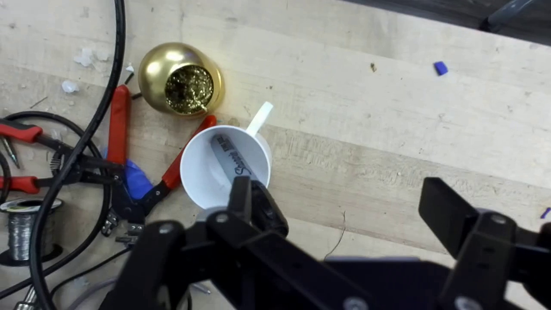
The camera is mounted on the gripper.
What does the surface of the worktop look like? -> It is pale wood with visible grain and small dark marks.
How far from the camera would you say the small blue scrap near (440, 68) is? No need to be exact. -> 31 cm
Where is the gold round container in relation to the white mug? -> The gold container is next to the white mug, on the wooden surface.
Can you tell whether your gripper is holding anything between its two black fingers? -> No object is visible between the two black fingers, so the gripper appears to be empty.
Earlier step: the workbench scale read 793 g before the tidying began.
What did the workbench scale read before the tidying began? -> 793 g
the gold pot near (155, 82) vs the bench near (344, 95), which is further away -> The bench
